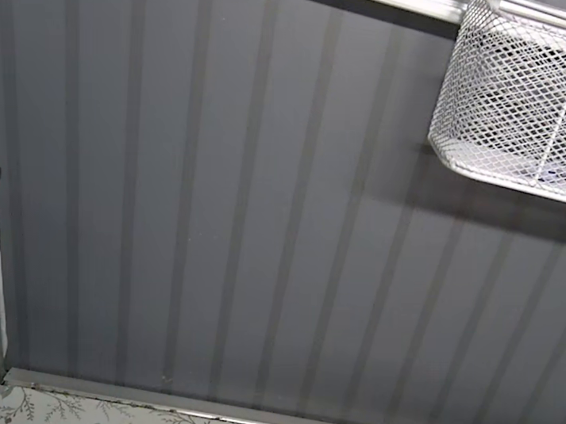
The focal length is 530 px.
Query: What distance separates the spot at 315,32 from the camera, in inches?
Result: The depth is 19.5 in.
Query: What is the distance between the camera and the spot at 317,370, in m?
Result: Maybe 0.635 m.
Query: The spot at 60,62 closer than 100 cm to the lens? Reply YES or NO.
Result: YES
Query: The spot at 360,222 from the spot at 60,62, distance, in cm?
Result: Just about 31.7 cm.
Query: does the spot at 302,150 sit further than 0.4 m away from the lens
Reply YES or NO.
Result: YES
